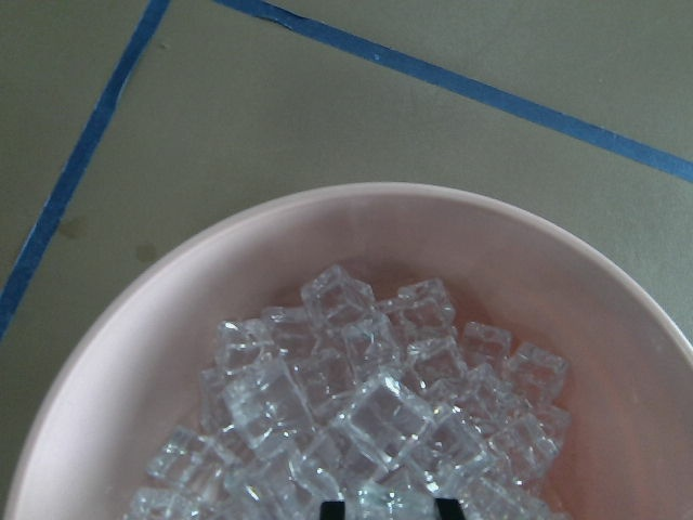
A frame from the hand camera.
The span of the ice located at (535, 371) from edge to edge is 2.2 centimeters.
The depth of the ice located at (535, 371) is 19.4 centimeters.
